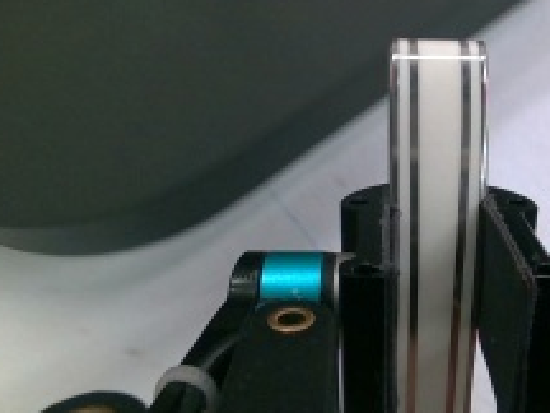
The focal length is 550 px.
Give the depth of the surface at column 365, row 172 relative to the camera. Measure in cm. 18.4 centimeters
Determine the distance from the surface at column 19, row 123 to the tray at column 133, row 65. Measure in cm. 4.2 centimeters
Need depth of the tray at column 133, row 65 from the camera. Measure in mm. 209 millimeters
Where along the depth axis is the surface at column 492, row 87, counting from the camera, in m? 0.190 meters
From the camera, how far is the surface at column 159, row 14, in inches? 8.5 inches
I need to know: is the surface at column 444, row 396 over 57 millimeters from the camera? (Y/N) Y
